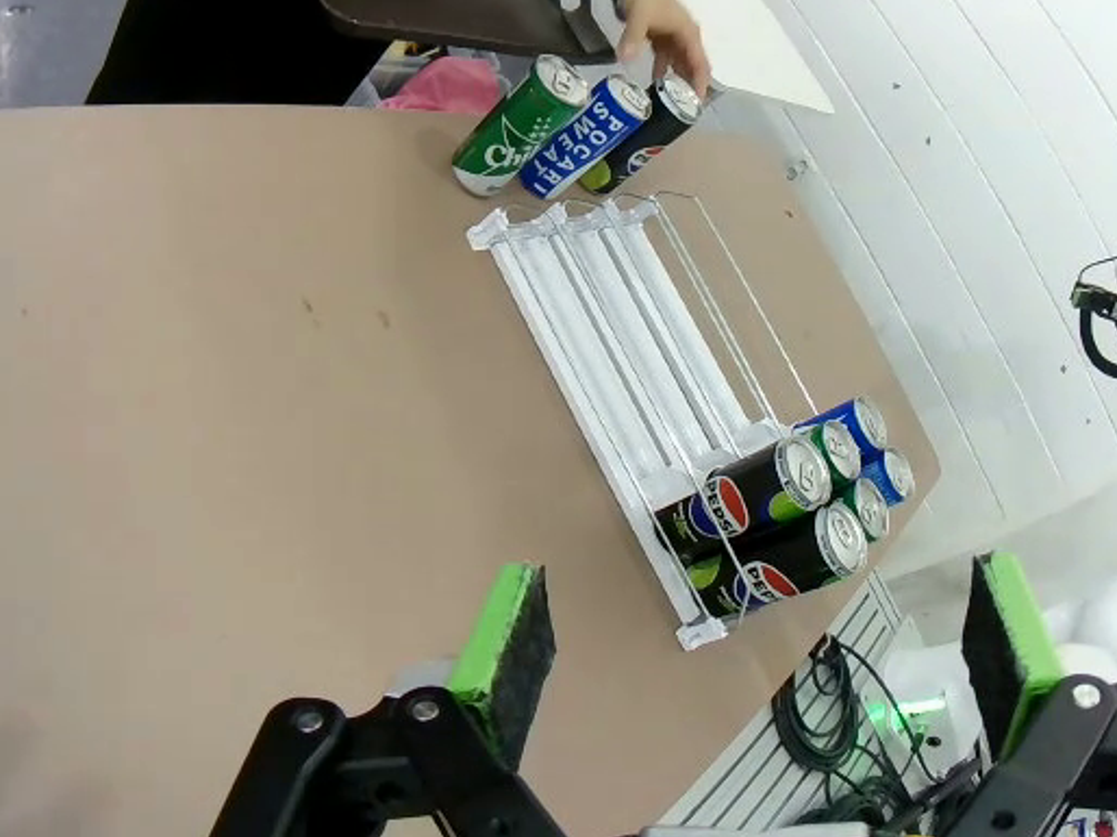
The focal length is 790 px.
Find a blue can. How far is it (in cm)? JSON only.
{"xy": [616, 109], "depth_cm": 67.4}
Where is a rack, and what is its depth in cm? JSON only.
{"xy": [670, 403], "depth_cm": 70.5}
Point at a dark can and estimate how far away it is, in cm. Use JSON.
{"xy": [674, 98], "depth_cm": 70.4}
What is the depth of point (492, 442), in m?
0.55
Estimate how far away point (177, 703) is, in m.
0.32
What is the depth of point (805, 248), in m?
1.11
